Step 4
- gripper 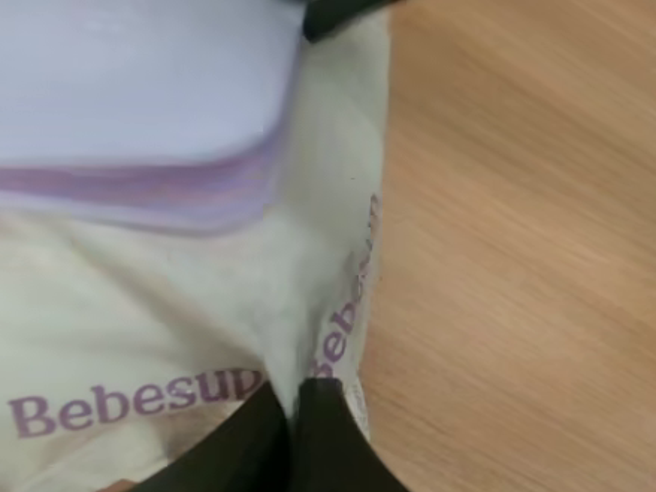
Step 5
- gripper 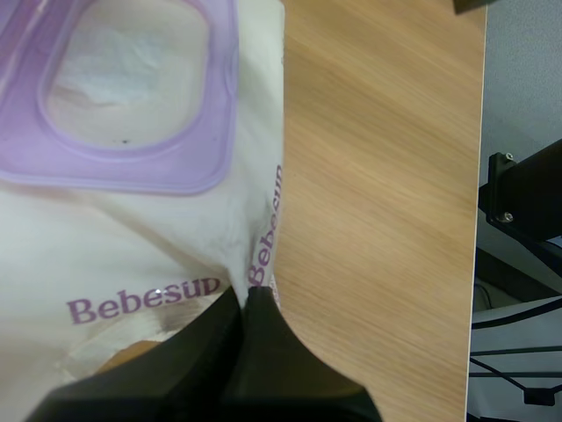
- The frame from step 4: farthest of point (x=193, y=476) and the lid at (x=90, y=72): The lid at (x=90, y=72)
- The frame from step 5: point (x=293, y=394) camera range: 51 mm
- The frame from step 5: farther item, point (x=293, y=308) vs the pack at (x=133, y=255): Point (x=293, y=308)
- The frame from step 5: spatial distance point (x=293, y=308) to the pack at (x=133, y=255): 104 mm
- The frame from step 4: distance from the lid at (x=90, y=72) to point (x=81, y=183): 22 mm
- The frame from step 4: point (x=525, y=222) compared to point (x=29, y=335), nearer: Point (x=29, y=335)
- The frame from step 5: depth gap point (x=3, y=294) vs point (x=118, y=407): 51 mm
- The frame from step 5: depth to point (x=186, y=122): 118 mm
